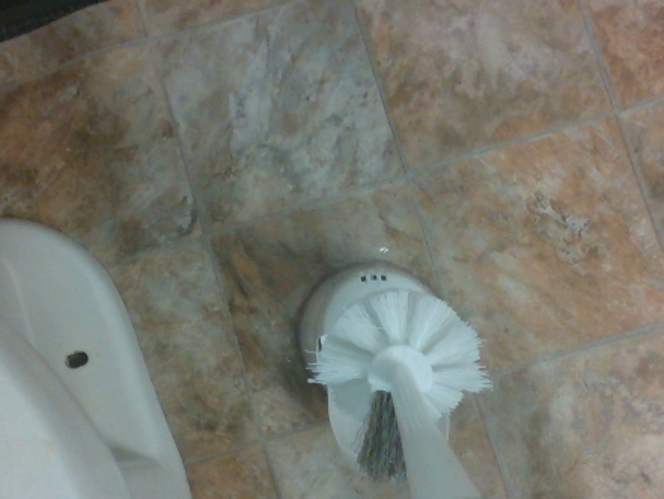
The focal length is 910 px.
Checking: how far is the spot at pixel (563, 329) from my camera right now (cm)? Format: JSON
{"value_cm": 82.4}

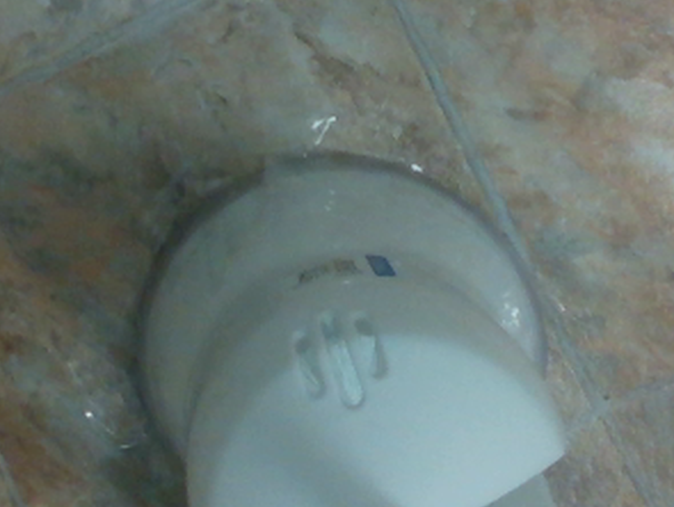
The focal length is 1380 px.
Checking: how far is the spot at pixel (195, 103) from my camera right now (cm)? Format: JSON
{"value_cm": 47.3}

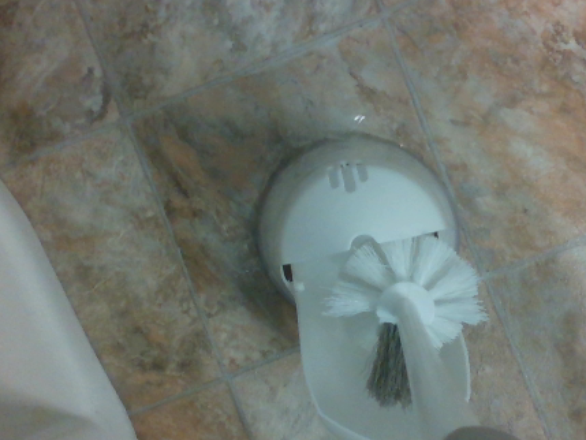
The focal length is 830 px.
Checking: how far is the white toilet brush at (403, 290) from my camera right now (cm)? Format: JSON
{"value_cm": 39.4}

